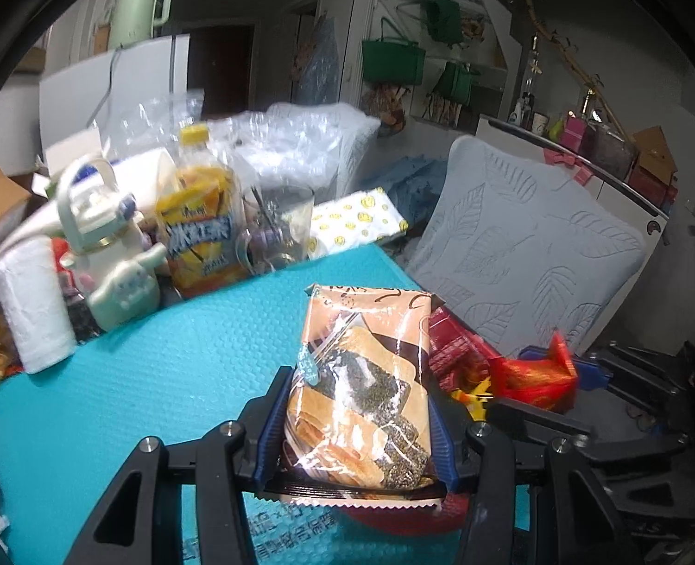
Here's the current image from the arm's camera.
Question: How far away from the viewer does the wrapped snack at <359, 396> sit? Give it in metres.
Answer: 0.095 metres

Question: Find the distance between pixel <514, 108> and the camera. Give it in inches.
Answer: 50.2 inches

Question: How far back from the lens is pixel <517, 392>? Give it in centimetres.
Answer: 10.4 centimetres

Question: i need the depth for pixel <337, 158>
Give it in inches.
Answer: 20.4 inches

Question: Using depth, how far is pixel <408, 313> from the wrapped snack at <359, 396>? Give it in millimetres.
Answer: 41 millimetres

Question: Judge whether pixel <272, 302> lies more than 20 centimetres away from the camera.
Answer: yes

